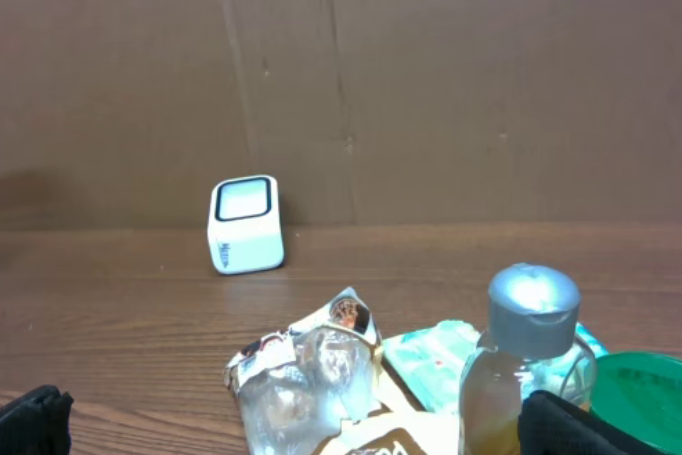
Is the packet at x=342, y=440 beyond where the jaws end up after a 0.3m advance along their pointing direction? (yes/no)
no

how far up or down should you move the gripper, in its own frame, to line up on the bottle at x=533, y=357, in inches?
down: 1.5in

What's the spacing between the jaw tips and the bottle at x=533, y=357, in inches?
4.5in

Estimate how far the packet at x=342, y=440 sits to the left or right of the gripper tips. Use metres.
right: 0.021m

